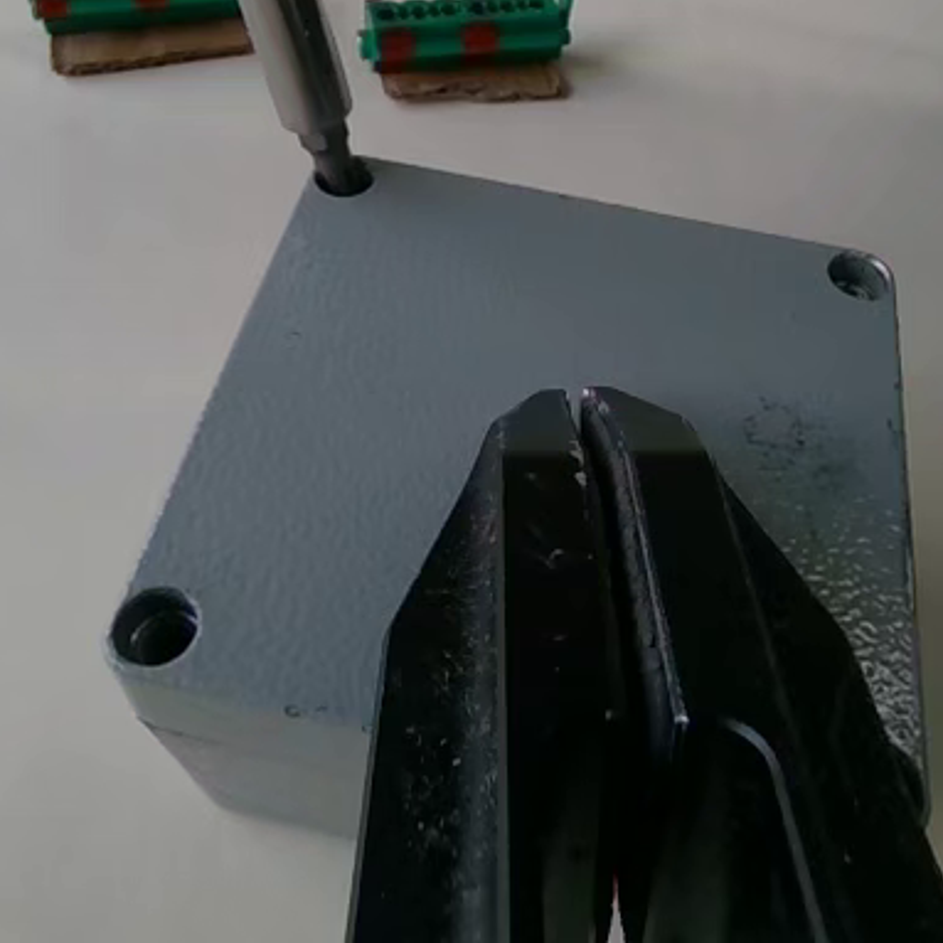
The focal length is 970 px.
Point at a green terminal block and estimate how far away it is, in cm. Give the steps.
Position in the image: (466, 30)
Endpoints: (359, 38), (568, 22)
Size in the image = √((568 − 359)² + (38 − 22)²) = 210 px
Actual size ≈ 4.8 cm
Distance from the camera = focal length × actual size / size in the image = 970 × 4.8 / 210 = 22.2 cm
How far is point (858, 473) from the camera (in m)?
0.105
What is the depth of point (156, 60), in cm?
21.7
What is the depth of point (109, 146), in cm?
20.3
